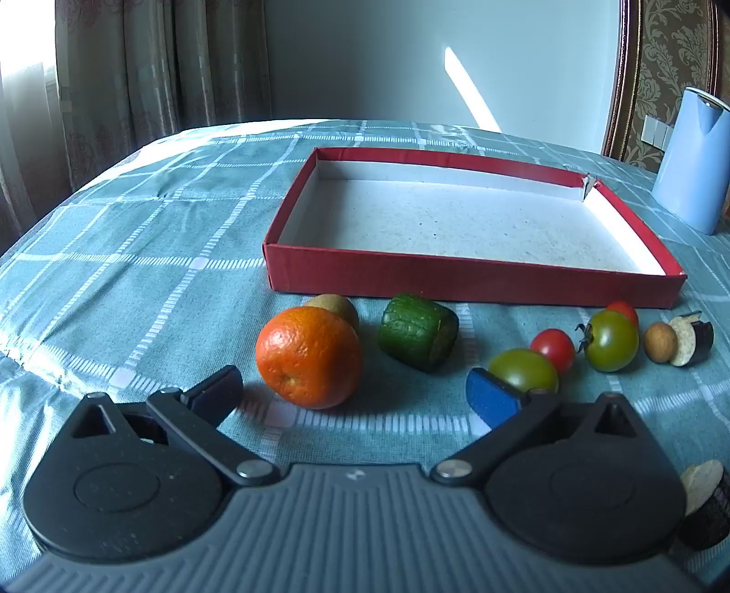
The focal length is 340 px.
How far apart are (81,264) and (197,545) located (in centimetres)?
29.0

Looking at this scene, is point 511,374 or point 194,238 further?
point 194,238

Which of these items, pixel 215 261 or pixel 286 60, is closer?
pixel 215 261

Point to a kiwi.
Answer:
[336, 307]

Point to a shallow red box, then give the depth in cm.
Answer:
(475,279), 18.1 cm

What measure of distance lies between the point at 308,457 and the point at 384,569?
9.3cm

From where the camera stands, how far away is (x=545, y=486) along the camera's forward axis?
4.9 centimetres

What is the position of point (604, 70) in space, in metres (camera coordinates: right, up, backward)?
(0.778, 0.680, -0.676)

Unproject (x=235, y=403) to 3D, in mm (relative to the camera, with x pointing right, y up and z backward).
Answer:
(-49, -47, -128)

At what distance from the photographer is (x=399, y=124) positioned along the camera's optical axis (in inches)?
21.72

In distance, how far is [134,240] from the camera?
0.25 m

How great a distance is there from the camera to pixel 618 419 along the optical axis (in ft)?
0.23

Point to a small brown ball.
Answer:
(660, 342)

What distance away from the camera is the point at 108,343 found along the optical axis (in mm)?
162

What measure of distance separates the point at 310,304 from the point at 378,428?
2.54 inches

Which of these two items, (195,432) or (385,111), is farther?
(385,111)

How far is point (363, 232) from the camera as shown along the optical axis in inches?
9.93

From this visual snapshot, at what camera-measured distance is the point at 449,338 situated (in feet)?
0.51

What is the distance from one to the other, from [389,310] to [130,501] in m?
0.13

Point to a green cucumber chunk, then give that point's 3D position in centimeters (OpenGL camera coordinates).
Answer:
(418, 332), at (2.7, -1.9, -14.8)

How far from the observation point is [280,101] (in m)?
1.16
